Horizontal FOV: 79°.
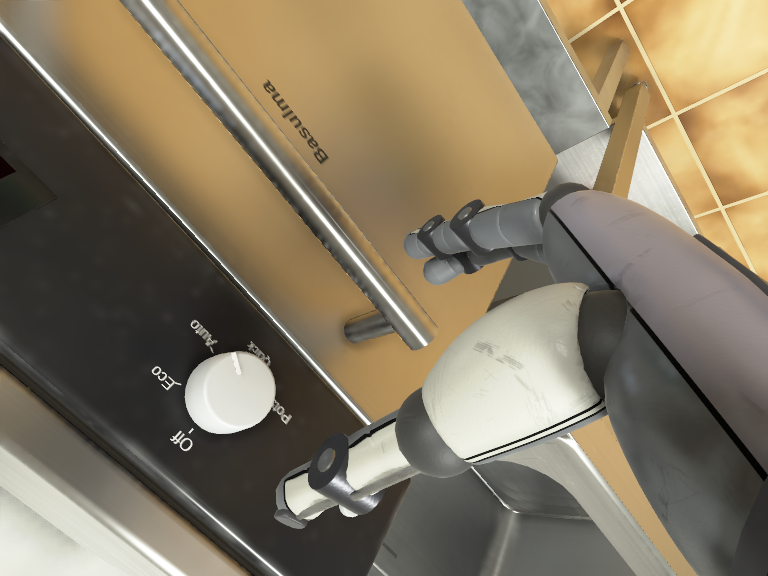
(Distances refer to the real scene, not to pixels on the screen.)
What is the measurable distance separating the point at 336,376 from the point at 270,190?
127mm

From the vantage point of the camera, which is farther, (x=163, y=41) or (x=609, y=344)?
(x=163, y=41)

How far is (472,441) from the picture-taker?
86 mm

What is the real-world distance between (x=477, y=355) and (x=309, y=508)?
0.208 feet

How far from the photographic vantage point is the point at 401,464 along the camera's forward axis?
0.099m

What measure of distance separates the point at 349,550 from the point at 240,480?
8.0 centimetres

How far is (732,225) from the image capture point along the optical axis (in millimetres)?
1056

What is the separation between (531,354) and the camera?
77mm

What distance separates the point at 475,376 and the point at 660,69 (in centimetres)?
110.5

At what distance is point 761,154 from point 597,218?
3.764 ft

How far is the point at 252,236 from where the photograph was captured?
28.4 centimetres

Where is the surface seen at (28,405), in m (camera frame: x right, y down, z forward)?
(-0.147, 0.049, 0.194)

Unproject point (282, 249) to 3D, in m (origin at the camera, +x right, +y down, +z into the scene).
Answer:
(-0.064, -0.024, 0.296)

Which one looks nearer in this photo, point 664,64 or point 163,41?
point 163,41

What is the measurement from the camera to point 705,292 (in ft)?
0.220

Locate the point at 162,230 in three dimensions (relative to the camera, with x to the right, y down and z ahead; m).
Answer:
(-0.116, -0.030, 0.245)

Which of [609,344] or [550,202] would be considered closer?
[609,344]

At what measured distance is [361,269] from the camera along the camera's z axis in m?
0.260

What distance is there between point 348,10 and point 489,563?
1022 mm

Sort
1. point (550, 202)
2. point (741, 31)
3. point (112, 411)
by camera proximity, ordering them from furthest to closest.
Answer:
1. point (741, 31)
2. point (112, 411)
3. point (550, 202)

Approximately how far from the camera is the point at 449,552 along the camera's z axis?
92.0cm

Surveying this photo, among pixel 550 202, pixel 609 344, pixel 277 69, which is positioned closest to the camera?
pixel 609 344

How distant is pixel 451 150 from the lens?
0.460 m
